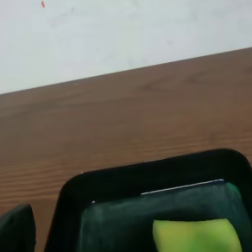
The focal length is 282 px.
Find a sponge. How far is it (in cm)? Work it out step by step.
Position in the image: (198, 245)
Opposite edges: (158, 250), (241, 246)
Apparent size = √((241 - 158)² + (250 - 246)²) = 83 px
Real size ≈ 6.5 cm
Depth = focal length × real size / apparent size = 282 × 6.5 / 83 = 22.1 cm
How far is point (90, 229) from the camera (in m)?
0.293
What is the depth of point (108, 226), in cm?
29.0
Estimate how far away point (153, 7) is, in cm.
53.9
